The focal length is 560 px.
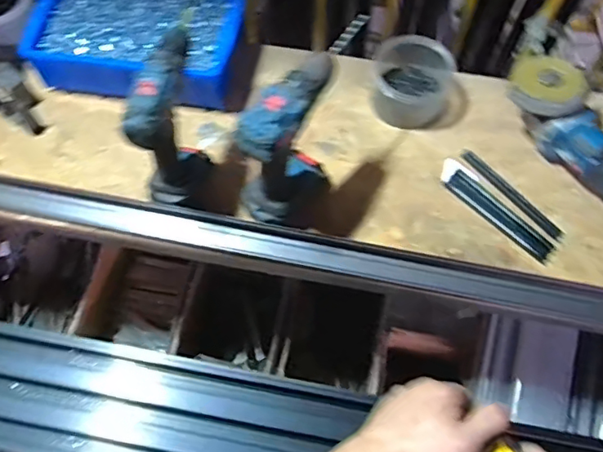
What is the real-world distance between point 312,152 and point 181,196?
0.672ft

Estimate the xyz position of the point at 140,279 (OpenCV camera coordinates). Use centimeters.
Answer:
(-40.7, 13.5, 140.5)

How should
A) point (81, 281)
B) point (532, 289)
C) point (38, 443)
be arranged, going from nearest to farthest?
point (38, 443) < point (532, 289) < point (81, 281)

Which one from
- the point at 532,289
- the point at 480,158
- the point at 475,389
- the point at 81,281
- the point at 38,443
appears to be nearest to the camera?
the point at 38,443

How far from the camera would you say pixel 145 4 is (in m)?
0.872

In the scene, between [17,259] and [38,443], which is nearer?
[38,443]

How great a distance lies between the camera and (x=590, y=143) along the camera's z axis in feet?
2.434

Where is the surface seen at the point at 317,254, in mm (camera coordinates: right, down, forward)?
(22, 39, 766)

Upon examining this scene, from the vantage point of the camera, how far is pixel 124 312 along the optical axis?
4.389 ft

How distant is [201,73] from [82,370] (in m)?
0.428

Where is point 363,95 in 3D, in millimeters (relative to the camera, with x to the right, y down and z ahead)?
(96, -203, 867)

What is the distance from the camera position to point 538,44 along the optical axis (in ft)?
3.269

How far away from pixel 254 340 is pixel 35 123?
720 mm

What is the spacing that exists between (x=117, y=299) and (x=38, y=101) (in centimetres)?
60.4

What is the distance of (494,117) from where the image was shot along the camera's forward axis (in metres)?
0.858

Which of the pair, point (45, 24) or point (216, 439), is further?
point (45, 24)

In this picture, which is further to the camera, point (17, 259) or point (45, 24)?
point (17, 259)

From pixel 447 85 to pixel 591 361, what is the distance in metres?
0.606

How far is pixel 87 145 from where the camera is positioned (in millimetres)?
833

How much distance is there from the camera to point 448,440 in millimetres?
437

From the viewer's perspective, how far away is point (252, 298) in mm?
1352

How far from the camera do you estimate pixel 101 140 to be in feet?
2.751

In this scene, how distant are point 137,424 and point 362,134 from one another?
503 millimetres
